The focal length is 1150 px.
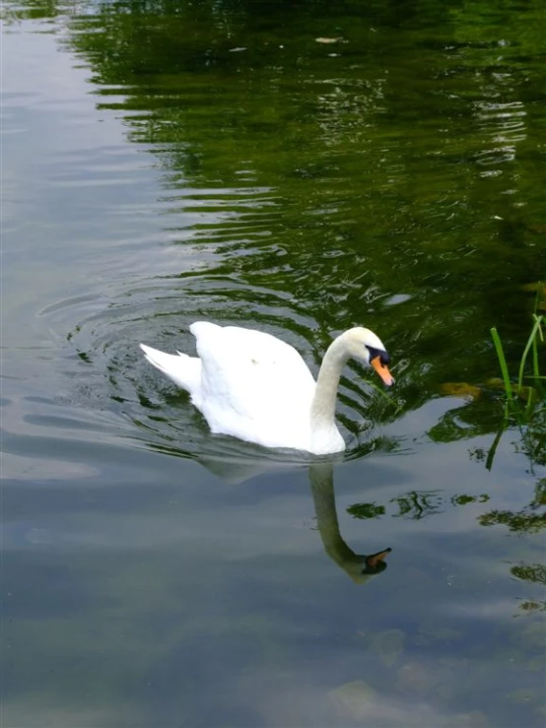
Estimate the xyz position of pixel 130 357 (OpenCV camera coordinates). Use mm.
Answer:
(-1022, -49, 8234)

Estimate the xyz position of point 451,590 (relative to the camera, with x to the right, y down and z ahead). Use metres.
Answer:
(0.85, 1.08, 5.48)

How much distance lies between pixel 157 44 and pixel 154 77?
1.97 m

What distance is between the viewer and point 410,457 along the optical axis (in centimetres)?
672

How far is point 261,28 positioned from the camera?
18.3m

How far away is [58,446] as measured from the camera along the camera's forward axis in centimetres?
696

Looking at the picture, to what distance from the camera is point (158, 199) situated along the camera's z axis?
1125cm

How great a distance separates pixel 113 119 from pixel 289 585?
9.34 meters

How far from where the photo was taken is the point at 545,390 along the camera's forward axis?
7309 millimetres

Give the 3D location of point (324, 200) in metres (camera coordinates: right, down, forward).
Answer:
(0.49, -1.54, 10.82)

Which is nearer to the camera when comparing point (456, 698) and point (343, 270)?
point (456, 698)

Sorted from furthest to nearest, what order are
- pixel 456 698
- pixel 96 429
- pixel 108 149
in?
pixel 108 149 > pixel 96 429 > pixel 456 698

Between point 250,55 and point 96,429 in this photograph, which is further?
point 250,55

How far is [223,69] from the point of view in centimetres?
1566

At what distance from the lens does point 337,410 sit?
750 cm

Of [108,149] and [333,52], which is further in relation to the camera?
[333,52]

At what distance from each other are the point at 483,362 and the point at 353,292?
151cm

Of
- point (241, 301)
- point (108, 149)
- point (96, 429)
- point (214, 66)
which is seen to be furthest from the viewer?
point (214, 66)

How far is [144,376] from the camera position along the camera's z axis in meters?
7.99

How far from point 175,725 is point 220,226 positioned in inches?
249

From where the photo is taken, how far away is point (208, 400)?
734cm

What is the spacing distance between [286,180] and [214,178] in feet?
2.58

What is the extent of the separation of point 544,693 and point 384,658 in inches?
27.2
